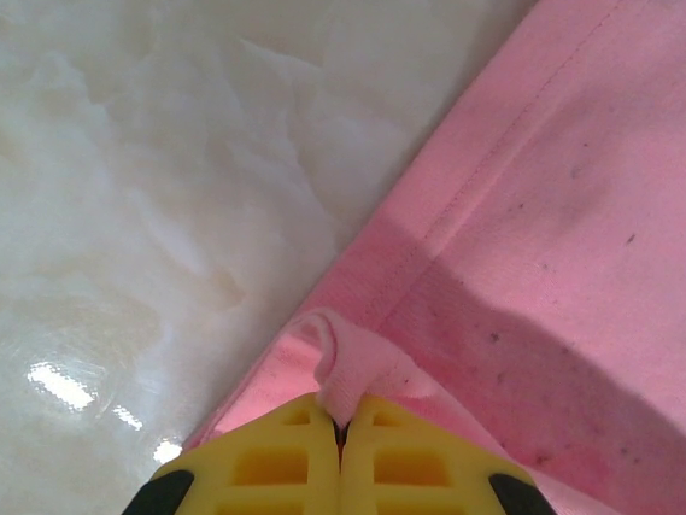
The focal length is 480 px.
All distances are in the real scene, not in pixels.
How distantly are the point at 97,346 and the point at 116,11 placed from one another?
0.305 ft

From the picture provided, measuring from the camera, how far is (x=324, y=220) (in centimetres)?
13.8

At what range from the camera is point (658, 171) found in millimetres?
144

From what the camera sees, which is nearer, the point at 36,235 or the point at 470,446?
the point at 470,446

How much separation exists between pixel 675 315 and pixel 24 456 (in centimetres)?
20.7

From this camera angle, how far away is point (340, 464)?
2.72 inches

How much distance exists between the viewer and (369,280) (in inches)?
5.50

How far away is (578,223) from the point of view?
0.470ft

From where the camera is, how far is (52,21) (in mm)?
122

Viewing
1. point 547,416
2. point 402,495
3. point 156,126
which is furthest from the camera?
point 547,416

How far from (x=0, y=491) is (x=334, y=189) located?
133 millimetres

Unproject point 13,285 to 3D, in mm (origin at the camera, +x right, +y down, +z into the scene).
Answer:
(-92, 8, 131)

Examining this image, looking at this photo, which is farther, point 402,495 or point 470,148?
point 470,148

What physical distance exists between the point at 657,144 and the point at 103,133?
0.528 ft

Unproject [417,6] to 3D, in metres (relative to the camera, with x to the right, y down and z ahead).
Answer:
(0.021, -0.071, 0.132)

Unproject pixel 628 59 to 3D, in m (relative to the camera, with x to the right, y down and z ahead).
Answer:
(0.083, -0.058, 0.137)

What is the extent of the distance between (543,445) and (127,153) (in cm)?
15.7

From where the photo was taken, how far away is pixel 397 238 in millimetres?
139

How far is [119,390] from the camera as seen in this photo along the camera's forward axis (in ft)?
0.456

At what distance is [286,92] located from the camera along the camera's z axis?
13.1cm

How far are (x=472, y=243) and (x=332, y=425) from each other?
0.265 feet

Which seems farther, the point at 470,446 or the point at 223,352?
the point at 223,352

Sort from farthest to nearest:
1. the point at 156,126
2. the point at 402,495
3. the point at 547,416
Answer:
the point at 547,416 > the point at 156,126 > the point at 402,495
